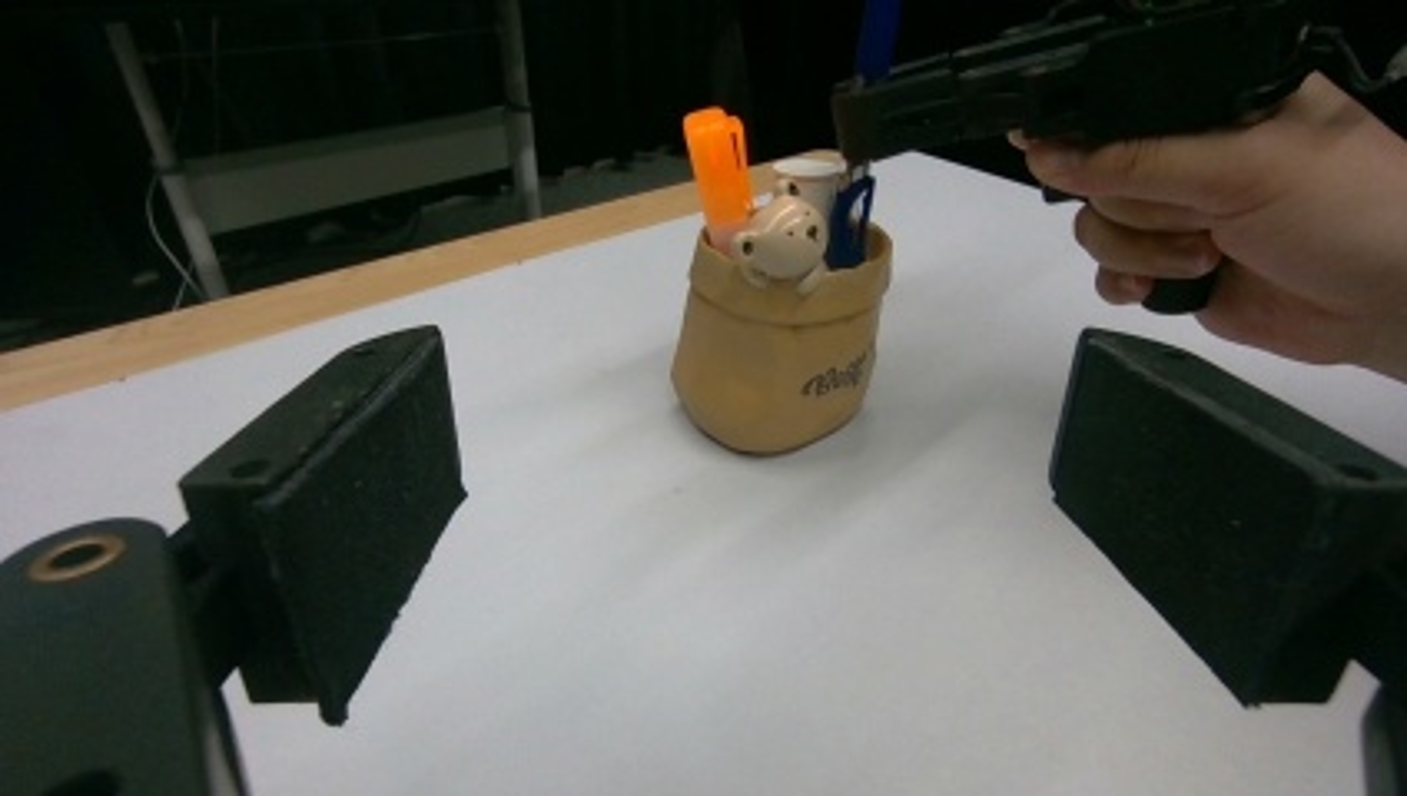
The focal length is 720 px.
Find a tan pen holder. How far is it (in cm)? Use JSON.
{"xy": [774, 356], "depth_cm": 26.5}
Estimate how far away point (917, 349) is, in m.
0.365
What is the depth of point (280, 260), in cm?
186.3
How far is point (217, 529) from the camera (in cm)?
6.3
